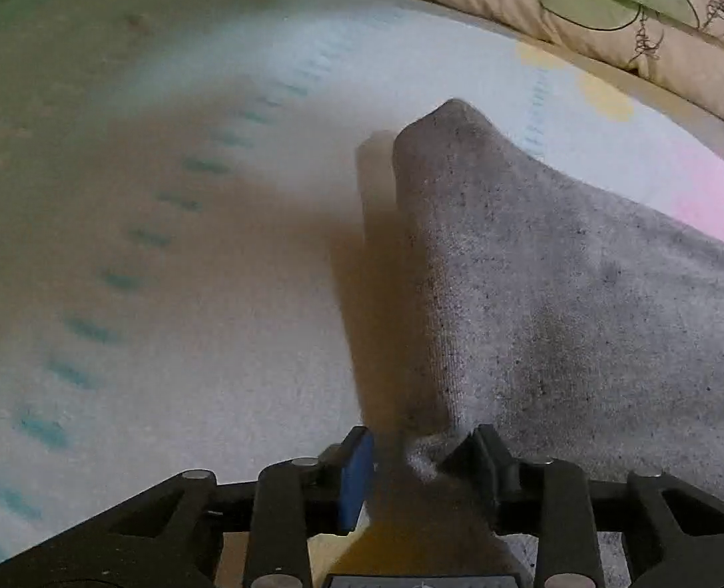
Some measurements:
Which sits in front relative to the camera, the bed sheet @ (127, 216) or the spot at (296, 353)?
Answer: The spot at (296, 353).
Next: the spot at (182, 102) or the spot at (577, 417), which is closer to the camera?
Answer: The spot at (577, 417).
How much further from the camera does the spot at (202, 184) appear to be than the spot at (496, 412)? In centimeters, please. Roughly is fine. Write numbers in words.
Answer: Eight centimetres.
